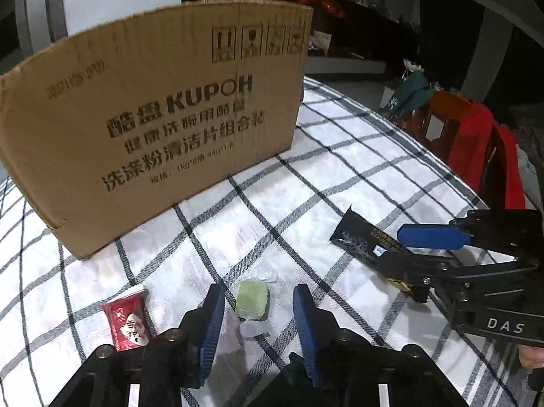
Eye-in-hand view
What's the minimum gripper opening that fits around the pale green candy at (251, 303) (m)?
0.019 meters.
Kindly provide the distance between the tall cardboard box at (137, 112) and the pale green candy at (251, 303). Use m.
0.133 meters.
